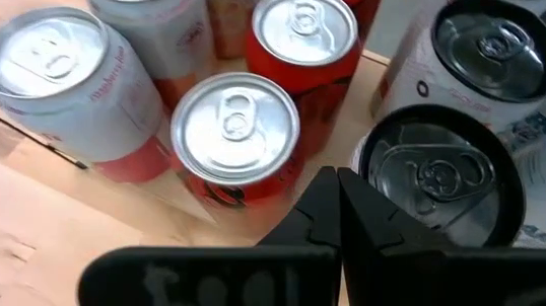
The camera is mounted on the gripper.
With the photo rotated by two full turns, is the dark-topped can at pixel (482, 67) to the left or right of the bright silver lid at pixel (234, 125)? Right.
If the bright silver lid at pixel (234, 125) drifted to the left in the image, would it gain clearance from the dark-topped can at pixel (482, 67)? Yes.
